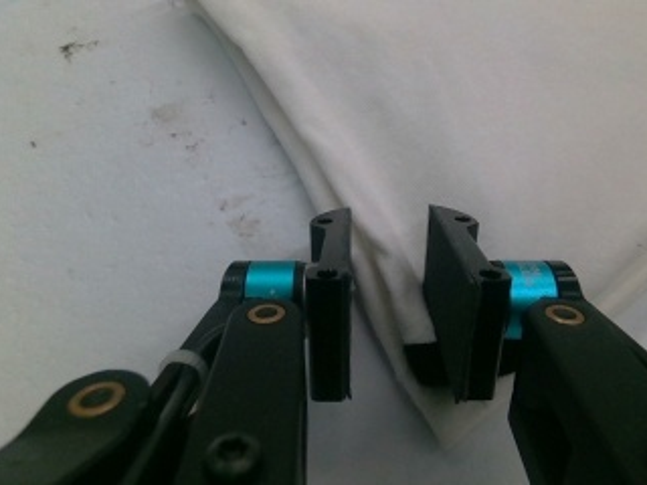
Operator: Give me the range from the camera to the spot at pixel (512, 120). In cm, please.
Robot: ~14 centimetres.
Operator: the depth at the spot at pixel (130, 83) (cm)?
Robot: ~15 centimetres.
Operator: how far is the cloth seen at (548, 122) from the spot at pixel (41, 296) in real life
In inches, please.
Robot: ~6 inches.
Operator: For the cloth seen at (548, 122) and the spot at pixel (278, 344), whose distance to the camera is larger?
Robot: The cloth seen at (548, 122).
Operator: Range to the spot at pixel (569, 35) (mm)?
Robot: ~157 millimetres.
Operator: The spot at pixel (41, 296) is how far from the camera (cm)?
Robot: ~11 centimetres.
